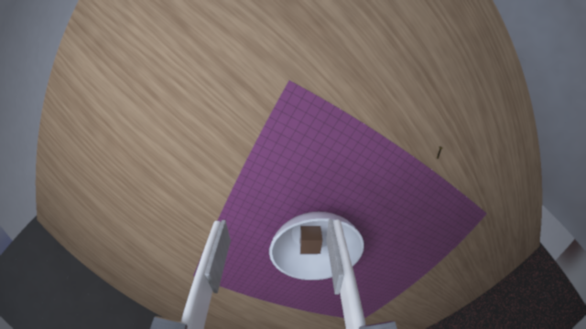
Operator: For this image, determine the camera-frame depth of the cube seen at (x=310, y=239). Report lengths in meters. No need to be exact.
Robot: 0.28 m
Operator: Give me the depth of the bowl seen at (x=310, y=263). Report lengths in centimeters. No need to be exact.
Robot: 32 cm
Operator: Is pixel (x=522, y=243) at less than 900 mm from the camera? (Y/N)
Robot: Y
